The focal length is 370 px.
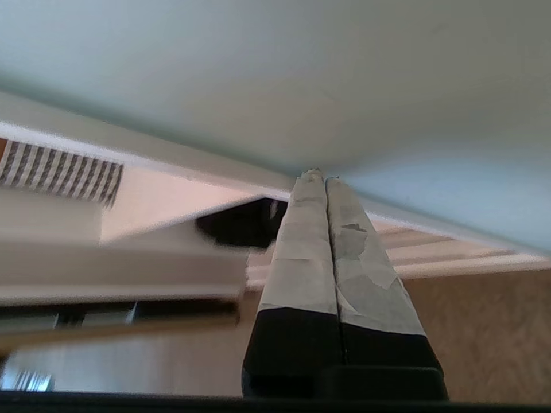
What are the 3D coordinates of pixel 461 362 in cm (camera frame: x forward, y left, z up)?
(78.1, -40.7, -34.2)

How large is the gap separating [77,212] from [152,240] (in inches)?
7.69

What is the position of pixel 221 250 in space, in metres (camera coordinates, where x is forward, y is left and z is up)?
(1.139, 0.166, -0.135)

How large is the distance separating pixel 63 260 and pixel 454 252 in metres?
0.849

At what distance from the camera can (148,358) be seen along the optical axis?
5.332 ft

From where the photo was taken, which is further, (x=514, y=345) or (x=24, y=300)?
(x=24, y=300)

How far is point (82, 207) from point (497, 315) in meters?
0.942

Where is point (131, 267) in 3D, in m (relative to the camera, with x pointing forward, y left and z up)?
(0.932, 0.362, -0.154)

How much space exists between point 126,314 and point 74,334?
14.3 cm

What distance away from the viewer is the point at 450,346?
0.803 metres

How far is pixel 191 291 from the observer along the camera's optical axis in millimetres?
1059

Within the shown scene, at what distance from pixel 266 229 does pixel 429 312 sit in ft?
1.606

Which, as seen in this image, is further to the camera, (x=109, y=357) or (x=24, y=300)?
(x=109, y=357)

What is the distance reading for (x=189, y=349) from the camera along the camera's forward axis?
1.430 m

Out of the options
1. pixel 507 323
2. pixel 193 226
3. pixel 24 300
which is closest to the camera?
pixel 507 323

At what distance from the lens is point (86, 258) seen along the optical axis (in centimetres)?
85.7

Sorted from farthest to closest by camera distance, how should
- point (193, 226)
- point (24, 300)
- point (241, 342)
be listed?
point (241, 342), point (193, 226), point (24, 300)

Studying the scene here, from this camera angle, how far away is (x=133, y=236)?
0.937 m

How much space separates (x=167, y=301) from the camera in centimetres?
116.7

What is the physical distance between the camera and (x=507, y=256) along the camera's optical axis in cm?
70.8

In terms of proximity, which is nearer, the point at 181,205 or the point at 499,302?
the point at 181,205

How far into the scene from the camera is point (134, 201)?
0.749 metres

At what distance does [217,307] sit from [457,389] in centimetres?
78.5
